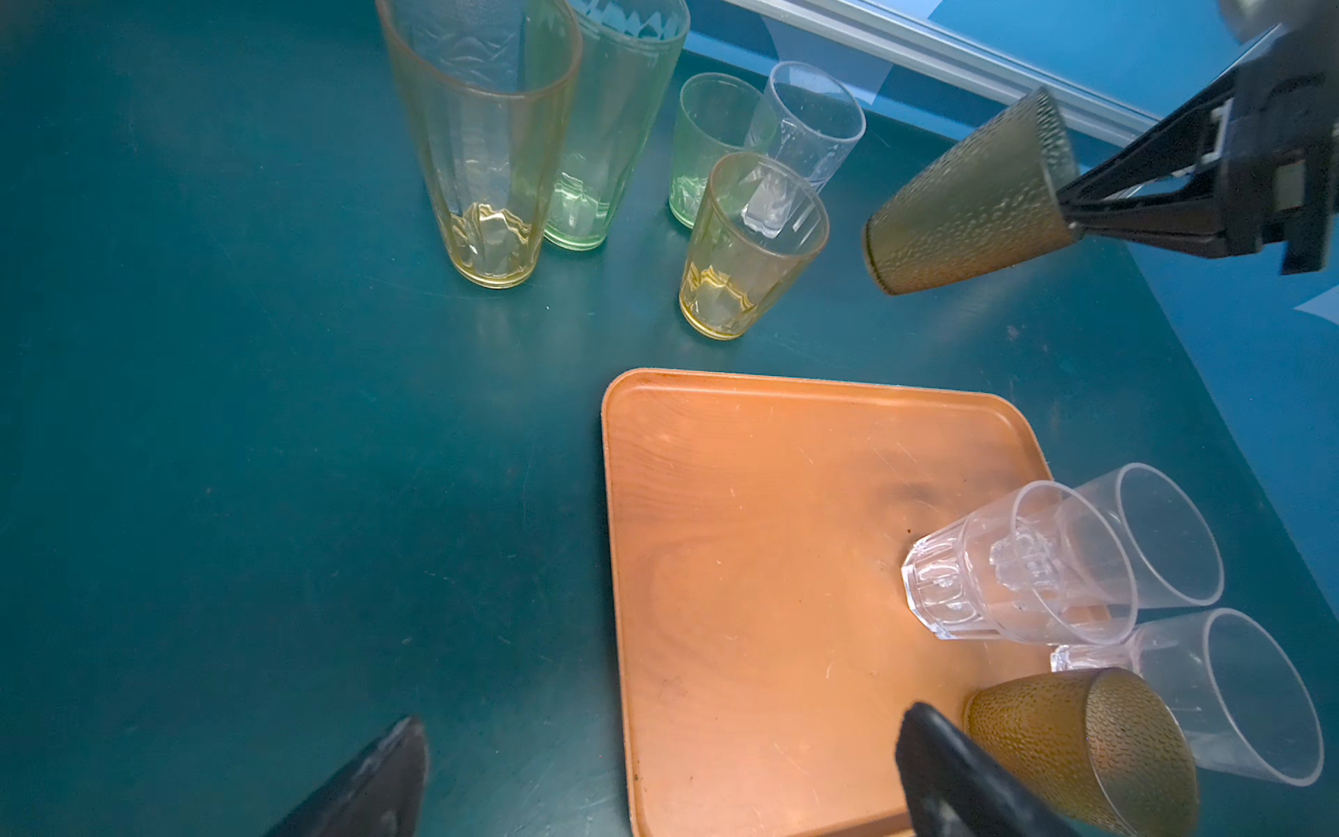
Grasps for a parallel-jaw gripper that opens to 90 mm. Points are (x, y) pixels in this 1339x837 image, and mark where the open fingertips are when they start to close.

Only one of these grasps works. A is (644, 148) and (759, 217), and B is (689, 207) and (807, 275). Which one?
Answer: B

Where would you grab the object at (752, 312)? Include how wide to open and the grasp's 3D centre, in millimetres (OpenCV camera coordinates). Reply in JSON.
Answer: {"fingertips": [[694, 199], [808, 275]], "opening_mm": 90, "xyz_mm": [62, -140, 314]}

